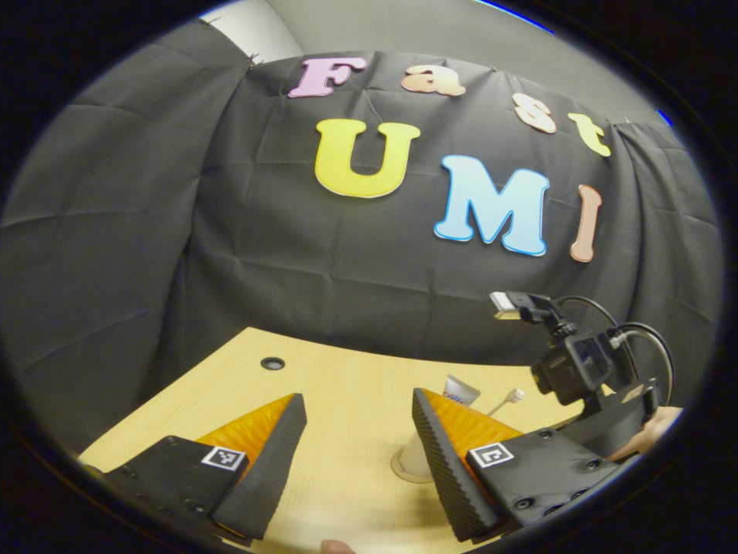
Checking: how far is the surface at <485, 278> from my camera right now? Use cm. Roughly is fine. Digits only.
79
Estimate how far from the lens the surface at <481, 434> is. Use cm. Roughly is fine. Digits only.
8
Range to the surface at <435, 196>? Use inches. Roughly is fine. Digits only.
31
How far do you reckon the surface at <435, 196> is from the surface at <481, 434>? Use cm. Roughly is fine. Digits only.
83
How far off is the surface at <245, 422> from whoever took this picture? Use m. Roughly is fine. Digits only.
0.09
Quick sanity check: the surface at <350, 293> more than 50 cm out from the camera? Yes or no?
Yes.
